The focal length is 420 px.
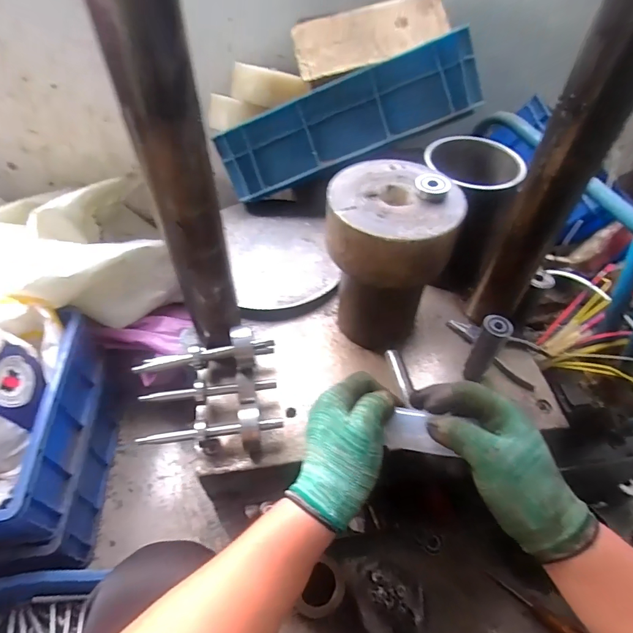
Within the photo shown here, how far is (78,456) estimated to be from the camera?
78.1 cm

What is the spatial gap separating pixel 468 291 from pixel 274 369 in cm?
32.6

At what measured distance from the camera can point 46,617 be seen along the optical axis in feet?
2.233

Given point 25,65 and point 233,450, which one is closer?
point 233,450

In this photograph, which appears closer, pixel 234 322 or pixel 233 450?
pixel 233 450

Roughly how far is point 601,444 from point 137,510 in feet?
2.851

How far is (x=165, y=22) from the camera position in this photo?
0.975ft

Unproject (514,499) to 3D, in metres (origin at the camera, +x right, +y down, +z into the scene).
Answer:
(0.148, 0.136, 0.314)

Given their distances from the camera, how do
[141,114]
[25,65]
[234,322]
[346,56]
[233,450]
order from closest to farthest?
[141,114]
[233,450]
[234,322]
[346,56]
[25,65]

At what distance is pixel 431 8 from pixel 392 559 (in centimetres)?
95.8

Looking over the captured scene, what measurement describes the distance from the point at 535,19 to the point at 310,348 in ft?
2.478

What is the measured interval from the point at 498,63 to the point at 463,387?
0.814m

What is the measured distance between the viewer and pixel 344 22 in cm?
66.4

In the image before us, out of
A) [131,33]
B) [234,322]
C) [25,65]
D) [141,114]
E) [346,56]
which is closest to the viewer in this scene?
[131,33]

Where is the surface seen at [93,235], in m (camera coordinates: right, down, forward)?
(-0.484, -0.176, 0.915)

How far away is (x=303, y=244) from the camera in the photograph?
699 millimetres

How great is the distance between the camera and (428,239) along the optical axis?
41.8cm

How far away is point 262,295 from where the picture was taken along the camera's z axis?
0.637 meters

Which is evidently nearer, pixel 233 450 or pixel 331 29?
pixel 233 450

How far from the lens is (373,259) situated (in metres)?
0.441

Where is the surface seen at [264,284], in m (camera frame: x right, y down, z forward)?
(-0.081, -0.050, 0.651)

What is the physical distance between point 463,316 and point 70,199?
78.0 centimetres

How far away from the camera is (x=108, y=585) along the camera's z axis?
0.391 m
